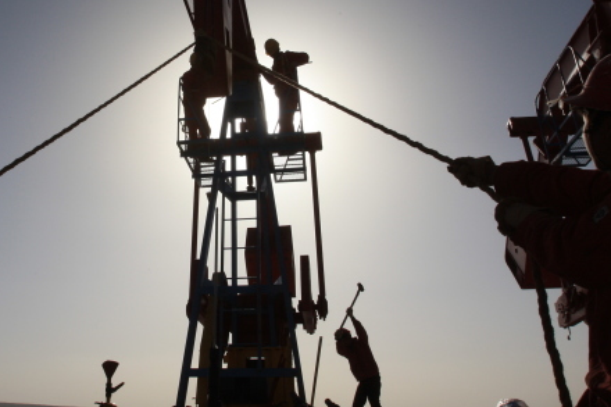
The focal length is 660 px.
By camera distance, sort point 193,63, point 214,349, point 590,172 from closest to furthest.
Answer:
1. point 590,172
2. point 193,63
3. point 214,349

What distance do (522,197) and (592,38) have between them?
7995mm

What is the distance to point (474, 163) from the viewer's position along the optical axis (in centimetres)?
292

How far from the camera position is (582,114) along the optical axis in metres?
2.65

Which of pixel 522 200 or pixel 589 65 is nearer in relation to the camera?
pixel 522 200

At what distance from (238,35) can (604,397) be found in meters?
9.96

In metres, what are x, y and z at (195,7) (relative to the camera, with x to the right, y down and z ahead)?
(-1.22, -2.16, 6.99)

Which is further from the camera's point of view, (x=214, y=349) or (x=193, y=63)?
(x=214, y=349)

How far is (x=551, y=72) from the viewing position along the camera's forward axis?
11407 mm

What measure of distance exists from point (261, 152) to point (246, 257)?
231cm

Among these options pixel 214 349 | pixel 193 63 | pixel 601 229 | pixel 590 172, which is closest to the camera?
pixel 601 229

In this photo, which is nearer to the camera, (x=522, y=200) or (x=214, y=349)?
(x=522, y=200)

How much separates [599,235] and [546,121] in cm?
1009

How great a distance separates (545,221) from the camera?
2.38 meters

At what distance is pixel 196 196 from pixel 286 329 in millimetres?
3080

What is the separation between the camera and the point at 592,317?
2.38 m

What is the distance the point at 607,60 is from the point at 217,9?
17.7 ft

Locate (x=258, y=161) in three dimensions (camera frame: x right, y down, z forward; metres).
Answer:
(-0.92, -0.80, 12.26)

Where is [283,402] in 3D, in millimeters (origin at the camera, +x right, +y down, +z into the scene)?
(-455, 3246, 11437)

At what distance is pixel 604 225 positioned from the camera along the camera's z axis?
6.92ft

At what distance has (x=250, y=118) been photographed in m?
13.0

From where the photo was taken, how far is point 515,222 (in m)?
2.53

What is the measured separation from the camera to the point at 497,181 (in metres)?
2.79
